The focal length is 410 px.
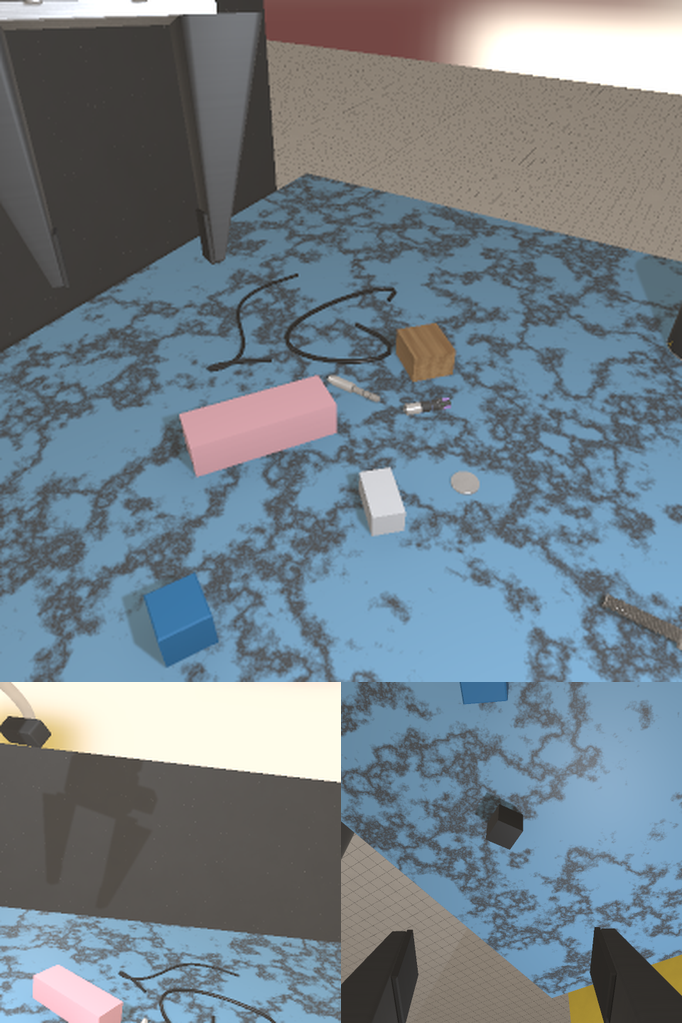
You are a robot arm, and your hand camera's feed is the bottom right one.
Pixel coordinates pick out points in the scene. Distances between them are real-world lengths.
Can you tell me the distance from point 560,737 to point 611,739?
48 millimetres

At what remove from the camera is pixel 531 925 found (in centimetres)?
55.6

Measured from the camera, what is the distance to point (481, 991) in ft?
6.903

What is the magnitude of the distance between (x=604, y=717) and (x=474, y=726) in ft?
0.384

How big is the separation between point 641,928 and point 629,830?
0.174 metres

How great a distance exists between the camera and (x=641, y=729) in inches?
14.64

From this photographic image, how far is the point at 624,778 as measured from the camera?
405 mm

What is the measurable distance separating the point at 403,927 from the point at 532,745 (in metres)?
1.537

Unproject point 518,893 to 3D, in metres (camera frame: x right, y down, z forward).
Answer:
(0.008, 0.051, 0.515)

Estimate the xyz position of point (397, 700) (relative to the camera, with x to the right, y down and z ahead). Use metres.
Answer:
(-0.099, -0.132, 0.359)

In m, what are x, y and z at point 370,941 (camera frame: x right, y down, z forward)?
(-0.632, 0.397, 1.845)

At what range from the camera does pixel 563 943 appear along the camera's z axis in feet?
1.903

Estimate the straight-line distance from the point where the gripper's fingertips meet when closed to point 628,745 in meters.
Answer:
0.305

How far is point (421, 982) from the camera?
2.058 metres

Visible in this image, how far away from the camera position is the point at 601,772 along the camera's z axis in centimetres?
40.1

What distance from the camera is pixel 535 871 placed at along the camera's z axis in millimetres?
489

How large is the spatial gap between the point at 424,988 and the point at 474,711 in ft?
6.428

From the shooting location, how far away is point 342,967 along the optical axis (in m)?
1.985

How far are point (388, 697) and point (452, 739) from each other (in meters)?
0.065
